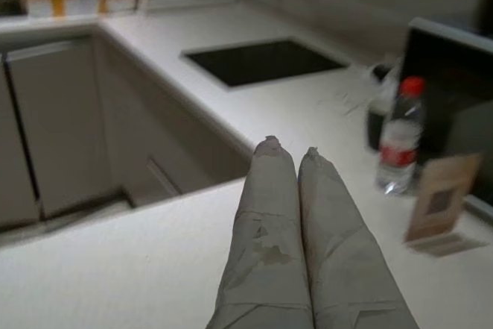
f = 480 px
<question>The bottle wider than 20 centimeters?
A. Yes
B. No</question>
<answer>B. No</answer>
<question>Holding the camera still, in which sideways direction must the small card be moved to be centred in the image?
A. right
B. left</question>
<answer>B. left</answer>
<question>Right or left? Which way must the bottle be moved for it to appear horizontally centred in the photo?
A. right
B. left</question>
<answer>B. left</answer>
